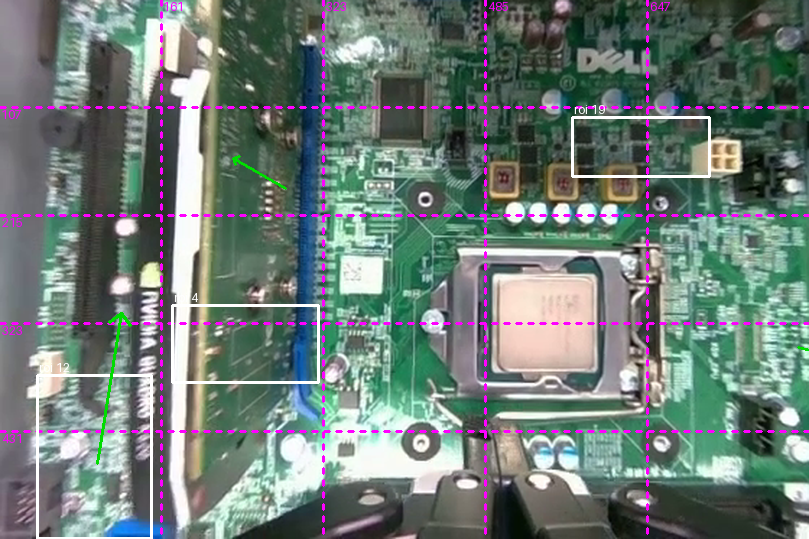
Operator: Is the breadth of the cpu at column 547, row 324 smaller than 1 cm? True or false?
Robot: false
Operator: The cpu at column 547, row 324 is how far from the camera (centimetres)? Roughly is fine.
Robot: approx. 17 cm
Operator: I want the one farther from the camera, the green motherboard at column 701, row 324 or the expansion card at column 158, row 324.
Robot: the green motherboard
